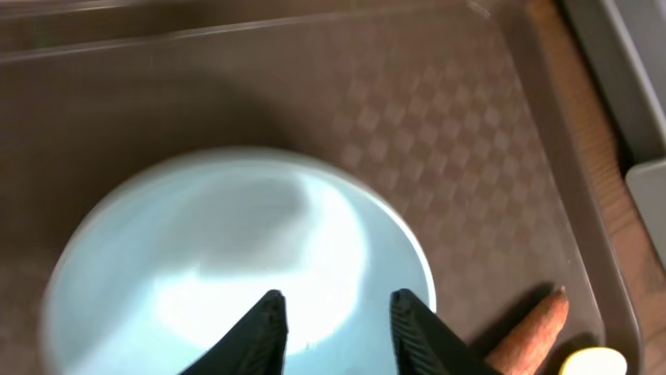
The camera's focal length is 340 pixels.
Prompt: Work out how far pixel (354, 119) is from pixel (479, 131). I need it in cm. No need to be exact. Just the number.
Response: 9

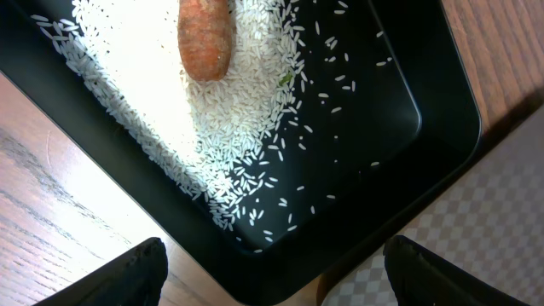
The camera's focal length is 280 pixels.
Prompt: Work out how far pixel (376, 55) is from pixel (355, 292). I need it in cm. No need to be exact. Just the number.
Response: 19

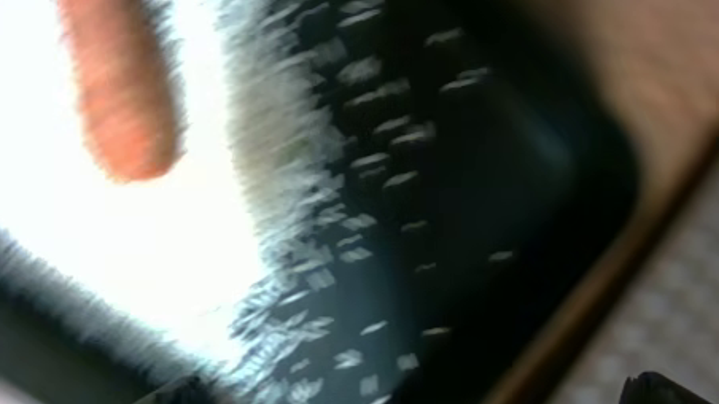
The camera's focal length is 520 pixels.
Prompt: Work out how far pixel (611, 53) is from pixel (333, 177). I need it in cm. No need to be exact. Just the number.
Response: 13

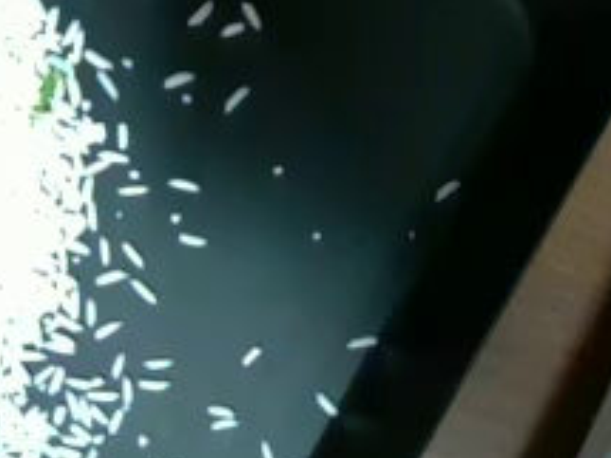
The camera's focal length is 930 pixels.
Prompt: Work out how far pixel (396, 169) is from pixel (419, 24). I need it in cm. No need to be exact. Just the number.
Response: 3

